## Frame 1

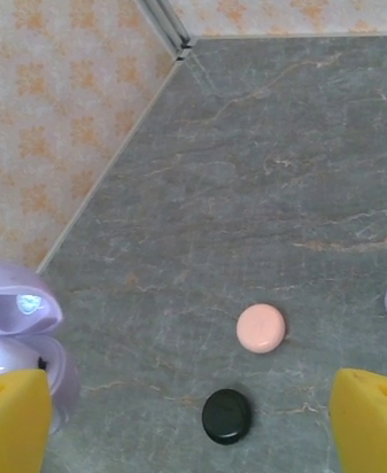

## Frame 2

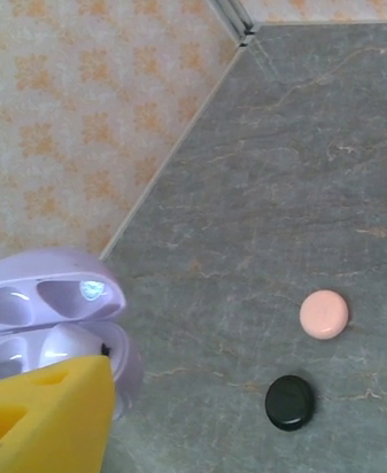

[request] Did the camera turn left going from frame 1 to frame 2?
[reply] yes
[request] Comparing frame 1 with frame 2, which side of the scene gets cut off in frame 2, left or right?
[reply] right
